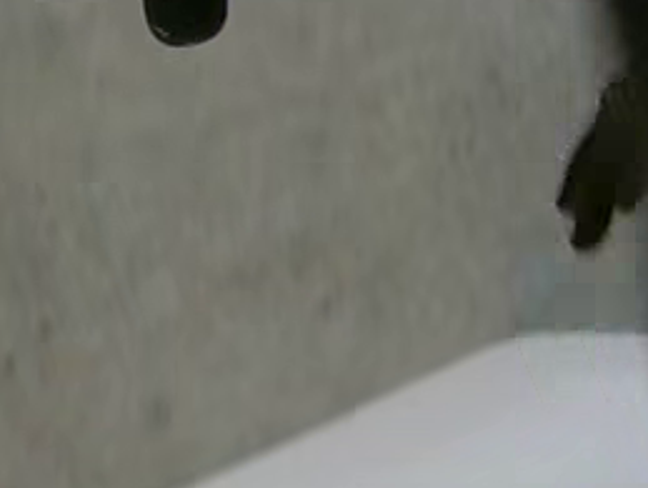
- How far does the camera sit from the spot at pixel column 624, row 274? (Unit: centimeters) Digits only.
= 106.9
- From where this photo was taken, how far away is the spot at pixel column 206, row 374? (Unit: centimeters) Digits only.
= 83.9
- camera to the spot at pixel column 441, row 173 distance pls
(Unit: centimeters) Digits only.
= 103.8
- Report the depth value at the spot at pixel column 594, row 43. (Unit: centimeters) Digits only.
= 121.3
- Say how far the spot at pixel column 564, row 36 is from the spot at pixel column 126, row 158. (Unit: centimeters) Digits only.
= 59.8
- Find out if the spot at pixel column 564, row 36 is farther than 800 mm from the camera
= Yes
